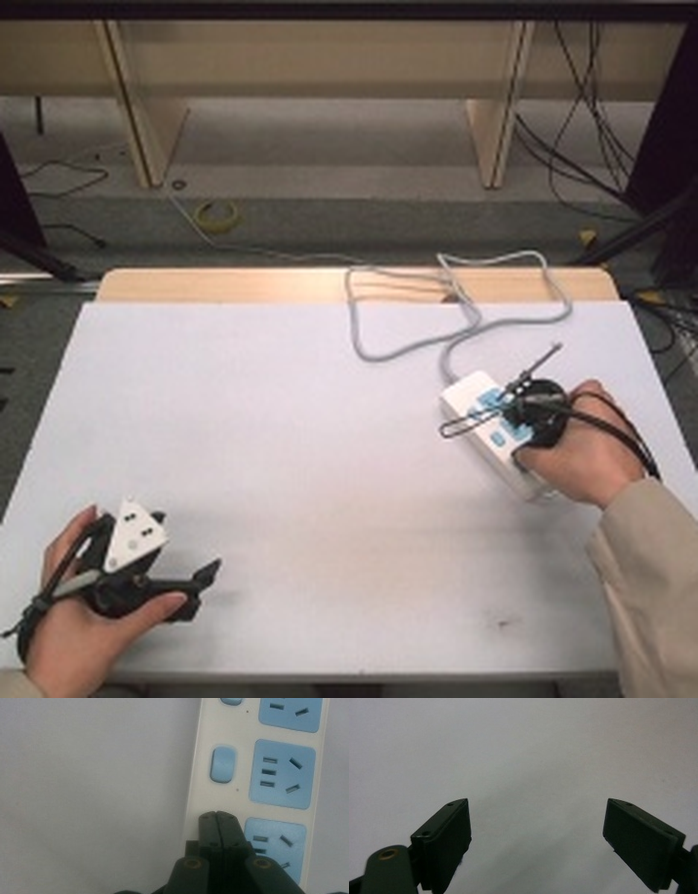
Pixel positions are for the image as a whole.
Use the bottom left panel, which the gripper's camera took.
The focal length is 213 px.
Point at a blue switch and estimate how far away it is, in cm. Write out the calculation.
Location: (221, 764)
Endpoints: (220, 782), (225, 746)
Apparent span = √((225 - 220)² + (782 - 746)²) = 36 px
True span ≈ 1.9 cm
Depth = focal length × true span / apparent span = 213 × 1.9 / 36 = 11.2 cm
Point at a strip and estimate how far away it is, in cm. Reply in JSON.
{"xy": [200, 771], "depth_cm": 11.0}
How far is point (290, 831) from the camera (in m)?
0.113
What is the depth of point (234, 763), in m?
0.111
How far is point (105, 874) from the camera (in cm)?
13.4
